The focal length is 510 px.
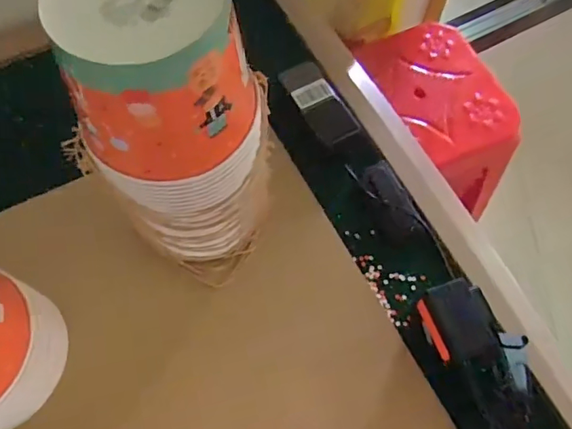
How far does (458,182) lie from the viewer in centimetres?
103.8

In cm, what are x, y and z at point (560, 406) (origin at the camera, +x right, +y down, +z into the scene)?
(29.5, 20.6, 55.9)

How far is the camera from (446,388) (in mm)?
557

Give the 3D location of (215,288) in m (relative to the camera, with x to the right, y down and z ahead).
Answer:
(-0.087, 0.090, 0.615)

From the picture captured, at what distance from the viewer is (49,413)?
568mm

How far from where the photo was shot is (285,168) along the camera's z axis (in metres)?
0.627

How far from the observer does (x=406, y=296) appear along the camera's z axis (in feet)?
1.984

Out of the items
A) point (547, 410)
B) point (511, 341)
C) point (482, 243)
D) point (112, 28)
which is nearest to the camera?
point (112, 28)

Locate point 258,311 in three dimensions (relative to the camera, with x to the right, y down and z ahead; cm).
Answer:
(-3.4, 11.7, 61.0)

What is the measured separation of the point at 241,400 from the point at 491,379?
10.89 inches

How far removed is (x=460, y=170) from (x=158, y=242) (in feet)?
2.148

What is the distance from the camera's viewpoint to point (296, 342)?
598 mm

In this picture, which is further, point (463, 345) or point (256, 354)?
point (256, 354)

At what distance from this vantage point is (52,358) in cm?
52.2

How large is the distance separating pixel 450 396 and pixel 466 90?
60.2cm

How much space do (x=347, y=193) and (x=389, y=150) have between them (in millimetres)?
91

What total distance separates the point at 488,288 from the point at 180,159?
1.270 ft

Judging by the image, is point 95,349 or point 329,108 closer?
point 95,349

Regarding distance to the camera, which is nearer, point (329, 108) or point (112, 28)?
point (112, 28)

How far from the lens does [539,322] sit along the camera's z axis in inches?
22.89

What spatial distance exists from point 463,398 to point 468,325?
0.258 ft

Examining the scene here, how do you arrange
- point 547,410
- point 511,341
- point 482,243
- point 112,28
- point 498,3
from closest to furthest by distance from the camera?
1. point 112,28
2. point 547,410
3. point 511,341
4. point 482,243
5. point 498,3

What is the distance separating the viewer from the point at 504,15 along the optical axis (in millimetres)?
2087
